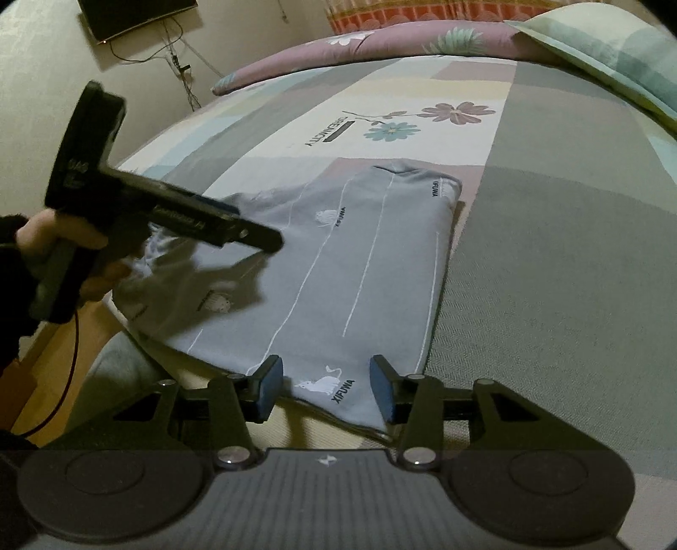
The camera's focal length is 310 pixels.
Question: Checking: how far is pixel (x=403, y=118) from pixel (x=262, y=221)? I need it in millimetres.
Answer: 273 mm

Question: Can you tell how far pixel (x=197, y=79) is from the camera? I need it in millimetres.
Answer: 1594 mm

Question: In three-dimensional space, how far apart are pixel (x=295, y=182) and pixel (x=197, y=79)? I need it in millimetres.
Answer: 1981 mm

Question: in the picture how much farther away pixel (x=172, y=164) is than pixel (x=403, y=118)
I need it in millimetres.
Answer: 184 mm

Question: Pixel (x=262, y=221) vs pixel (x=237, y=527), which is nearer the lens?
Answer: pixel (x=237, y=527)

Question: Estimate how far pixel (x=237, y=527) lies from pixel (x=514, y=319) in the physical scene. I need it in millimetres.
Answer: 165 mm

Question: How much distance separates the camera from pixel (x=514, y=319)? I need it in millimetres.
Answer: 153 mm

